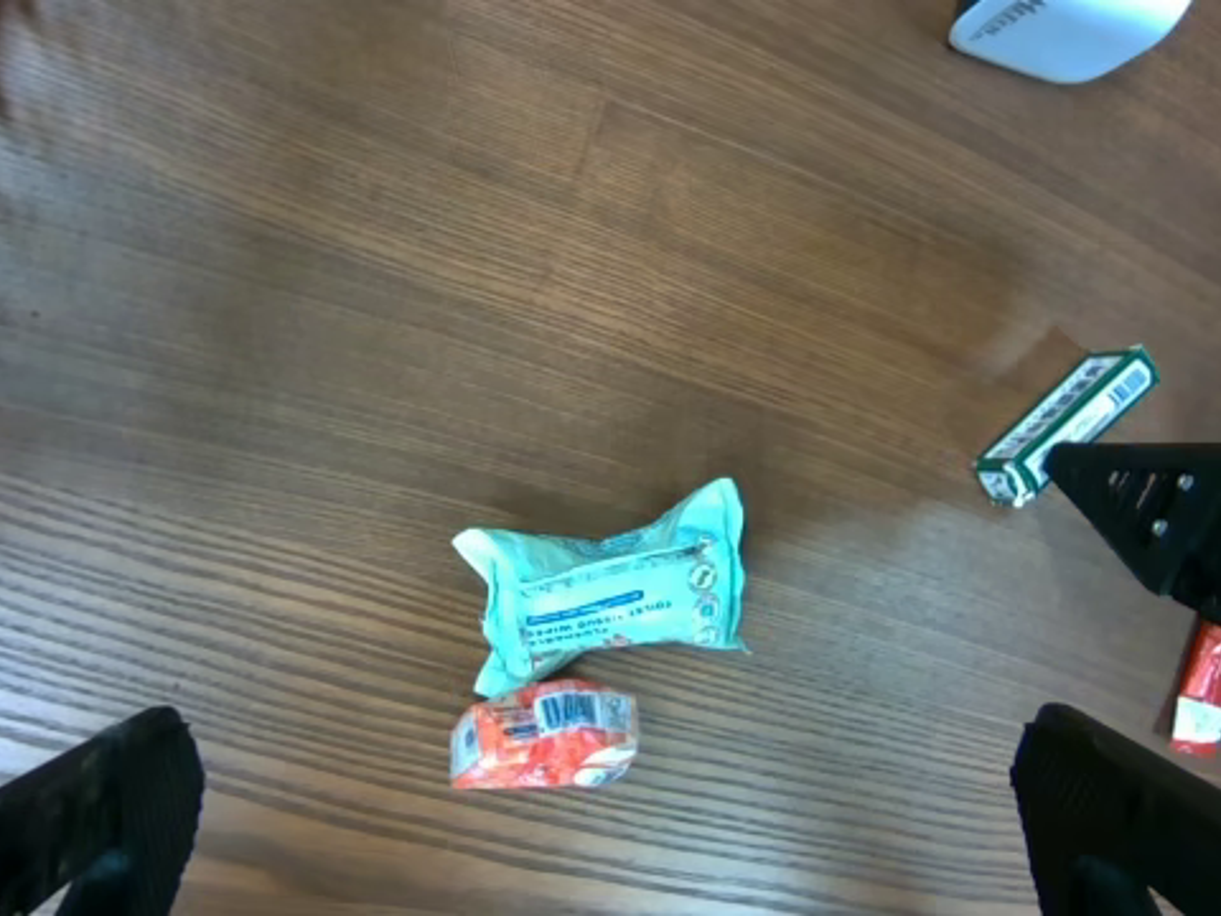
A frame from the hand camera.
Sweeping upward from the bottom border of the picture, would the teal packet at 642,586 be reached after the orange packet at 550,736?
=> yes
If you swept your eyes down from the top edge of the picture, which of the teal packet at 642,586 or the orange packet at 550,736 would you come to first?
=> the teal packet
